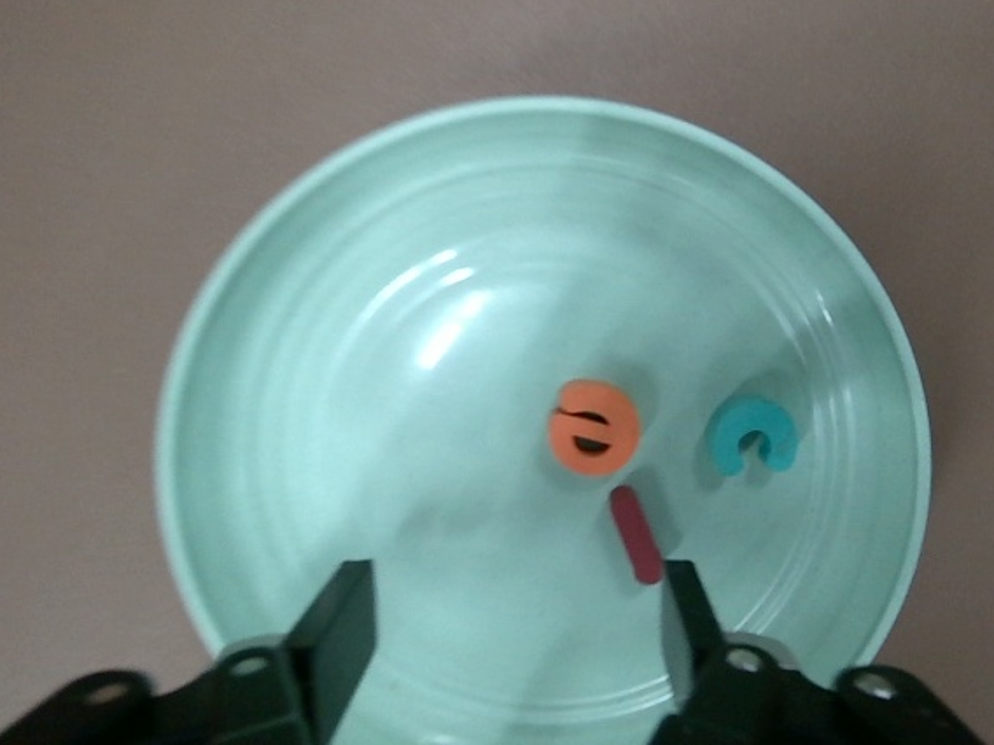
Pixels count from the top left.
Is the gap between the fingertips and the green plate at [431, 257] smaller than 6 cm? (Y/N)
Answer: N.
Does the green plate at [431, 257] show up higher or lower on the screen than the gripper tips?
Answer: Higher.
